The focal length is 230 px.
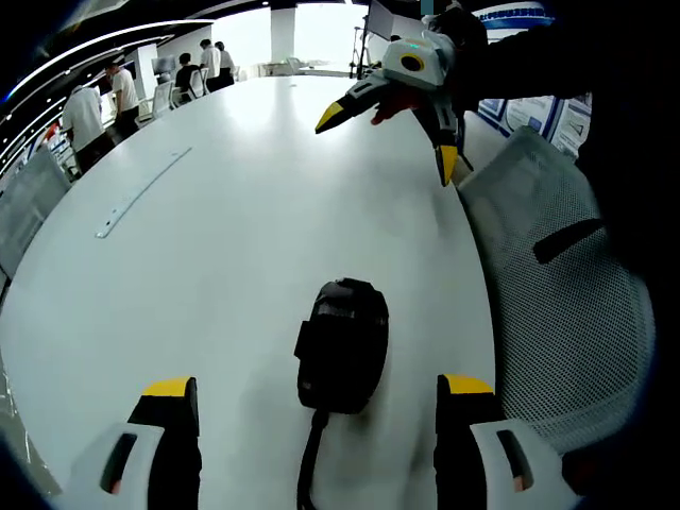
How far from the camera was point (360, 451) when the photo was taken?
13.2 cm

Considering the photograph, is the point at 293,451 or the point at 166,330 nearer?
the point at 293,451

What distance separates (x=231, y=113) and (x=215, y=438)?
812mm

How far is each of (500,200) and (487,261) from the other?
10.8 centimetres

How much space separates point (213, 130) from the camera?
18.34 inches

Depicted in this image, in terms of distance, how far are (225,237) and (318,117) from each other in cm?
45.0

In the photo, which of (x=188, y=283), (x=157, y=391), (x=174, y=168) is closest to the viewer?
(x=157, y=391)

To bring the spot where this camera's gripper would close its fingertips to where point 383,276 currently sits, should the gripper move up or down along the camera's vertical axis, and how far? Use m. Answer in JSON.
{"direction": "up", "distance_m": 0.050}

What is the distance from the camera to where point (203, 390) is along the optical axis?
15.0 cm

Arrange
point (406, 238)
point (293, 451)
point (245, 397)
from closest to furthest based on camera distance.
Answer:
1. point (293, 451)
2. point (245, 397)
3. point (406, 238)

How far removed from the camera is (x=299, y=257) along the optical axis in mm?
233

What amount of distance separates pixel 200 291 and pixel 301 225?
0.446 ft

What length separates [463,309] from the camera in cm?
20.6

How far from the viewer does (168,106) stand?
1.277m

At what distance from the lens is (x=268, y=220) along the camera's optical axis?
0.263m

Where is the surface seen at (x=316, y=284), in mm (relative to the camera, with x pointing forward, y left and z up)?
(216, 13, -15)

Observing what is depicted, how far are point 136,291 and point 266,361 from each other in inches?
7.40

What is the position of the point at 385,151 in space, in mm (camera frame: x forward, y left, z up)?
(389, -108, 229)

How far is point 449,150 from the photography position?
0.683 ft

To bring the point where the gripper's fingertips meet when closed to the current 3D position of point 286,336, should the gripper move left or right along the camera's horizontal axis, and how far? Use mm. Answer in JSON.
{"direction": "left", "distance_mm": 41}

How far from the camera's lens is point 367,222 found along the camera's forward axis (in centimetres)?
26.7

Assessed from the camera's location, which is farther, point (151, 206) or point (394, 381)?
point (151, 206)

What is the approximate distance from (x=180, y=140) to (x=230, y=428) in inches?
26.17

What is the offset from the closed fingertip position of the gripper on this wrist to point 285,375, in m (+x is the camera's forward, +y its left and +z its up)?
(0.051, 0.040, -0.029)

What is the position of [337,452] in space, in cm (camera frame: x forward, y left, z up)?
(13.2, -0.6, -14.3)

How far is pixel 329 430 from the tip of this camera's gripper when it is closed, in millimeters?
73

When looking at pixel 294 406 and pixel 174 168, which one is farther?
pixel 174 168
